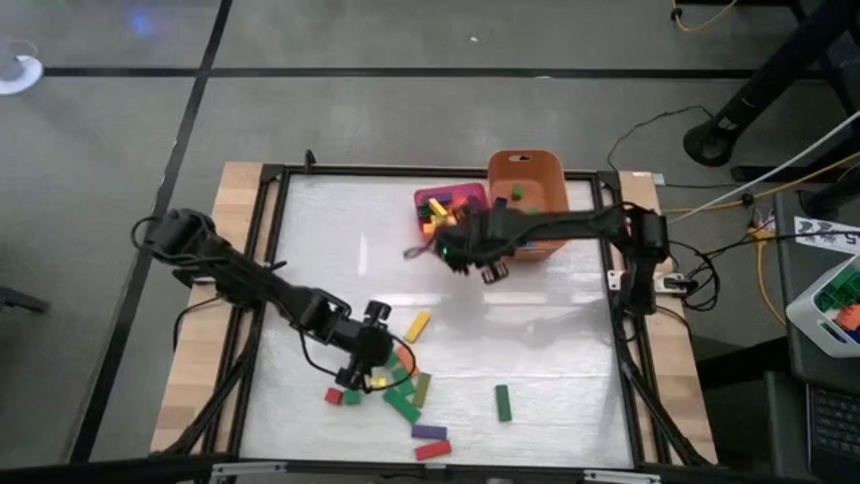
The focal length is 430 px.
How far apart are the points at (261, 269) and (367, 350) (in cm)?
22.3
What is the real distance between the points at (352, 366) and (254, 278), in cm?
27.8
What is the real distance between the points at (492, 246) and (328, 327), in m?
0.316
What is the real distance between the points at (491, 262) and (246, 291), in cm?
52.9
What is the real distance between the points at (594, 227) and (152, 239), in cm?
69.7
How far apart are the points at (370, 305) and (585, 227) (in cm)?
45.5
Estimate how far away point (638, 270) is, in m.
0.805
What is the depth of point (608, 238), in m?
0.693
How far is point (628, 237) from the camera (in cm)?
67.8
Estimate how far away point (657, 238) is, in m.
0.691
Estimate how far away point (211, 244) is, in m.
0.663
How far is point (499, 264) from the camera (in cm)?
91.3
